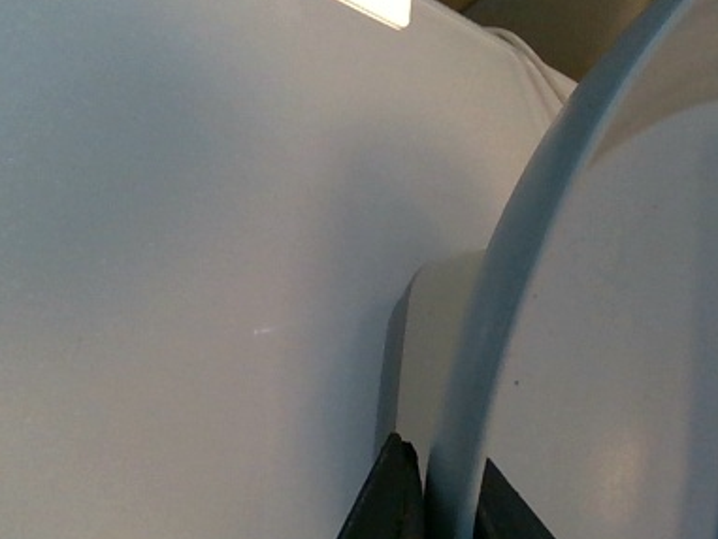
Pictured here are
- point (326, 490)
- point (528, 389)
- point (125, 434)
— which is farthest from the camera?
point (326, 490)

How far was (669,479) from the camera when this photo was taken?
5.25 inches

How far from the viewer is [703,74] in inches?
5.19

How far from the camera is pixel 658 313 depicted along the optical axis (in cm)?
13.1

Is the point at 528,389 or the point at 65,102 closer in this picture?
the point at 528,389

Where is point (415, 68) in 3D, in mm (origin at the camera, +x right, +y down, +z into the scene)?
(44, -157, 595)

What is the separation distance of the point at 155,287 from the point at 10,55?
14.3cm

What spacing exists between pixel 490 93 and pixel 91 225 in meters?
0.371

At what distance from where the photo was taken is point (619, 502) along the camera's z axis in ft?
0.413

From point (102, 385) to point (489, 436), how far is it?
1.110 feet

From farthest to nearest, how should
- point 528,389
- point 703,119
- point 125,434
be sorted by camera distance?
point 125,434 → point 703,119 → point 528,389

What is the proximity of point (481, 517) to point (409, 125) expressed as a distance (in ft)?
1.680

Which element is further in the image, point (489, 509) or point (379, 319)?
point (379, 319)

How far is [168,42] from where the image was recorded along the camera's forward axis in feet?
1.521

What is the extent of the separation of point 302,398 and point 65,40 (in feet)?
0.802

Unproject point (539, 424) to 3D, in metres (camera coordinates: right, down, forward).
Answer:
(0.028, 0.024, 0.114)

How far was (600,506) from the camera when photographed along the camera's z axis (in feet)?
0.404

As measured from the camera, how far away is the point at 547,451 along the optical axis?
11.6 centimetres

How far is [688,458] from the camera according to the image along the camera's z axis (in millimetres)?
136

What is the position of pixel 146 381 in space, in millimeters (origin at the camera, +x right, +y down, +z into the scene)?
(-113, 60, 398)

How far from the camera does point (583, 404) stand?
0.120 metres

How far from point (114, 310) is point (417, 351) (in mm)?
176

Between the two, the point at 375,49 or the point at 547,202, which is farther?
the point at 375,49
